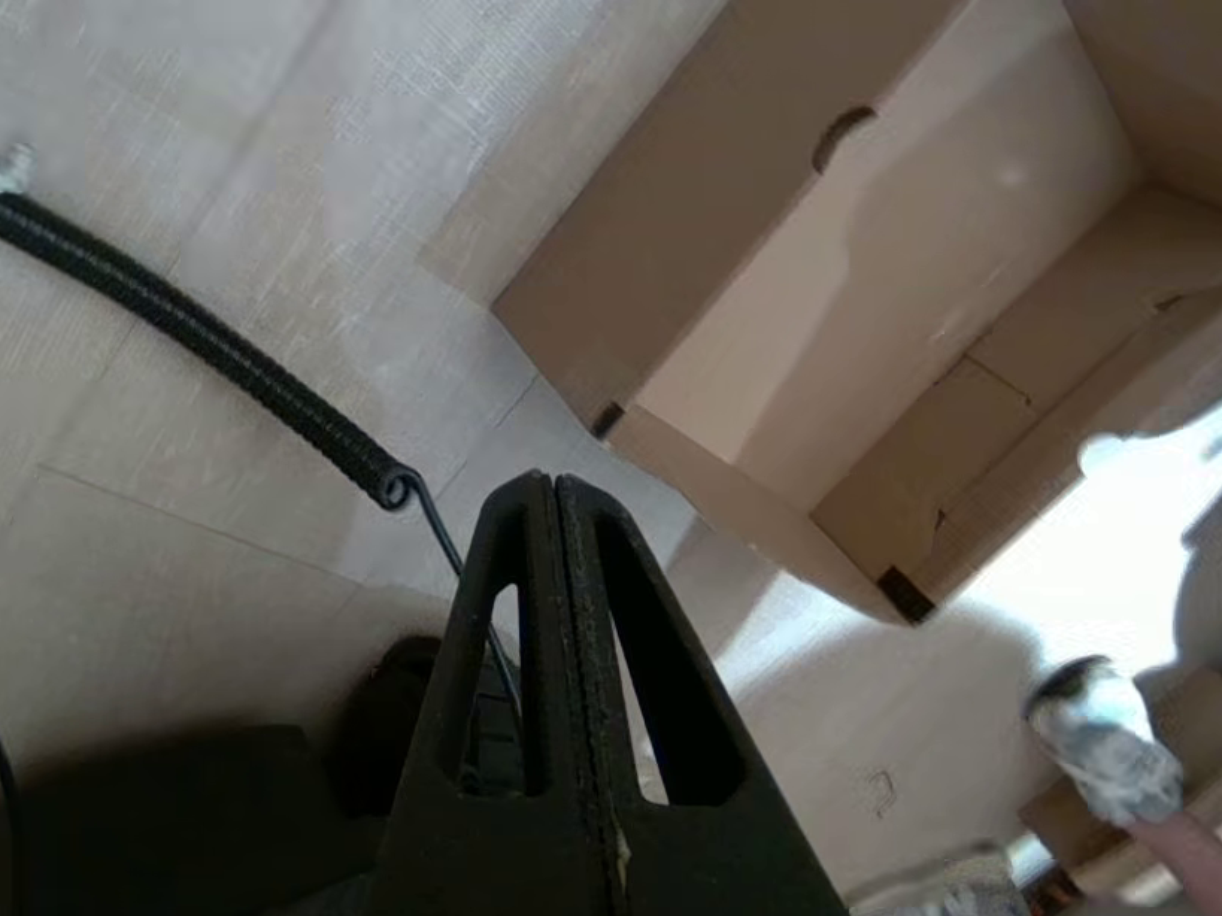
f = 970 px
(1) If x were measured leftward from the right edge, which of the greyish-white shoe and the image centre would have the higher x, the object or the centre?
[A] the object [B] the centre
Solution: [B]
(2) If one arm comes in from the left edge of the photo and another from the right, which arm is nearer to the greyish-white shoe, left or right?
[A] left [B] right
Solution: [B]
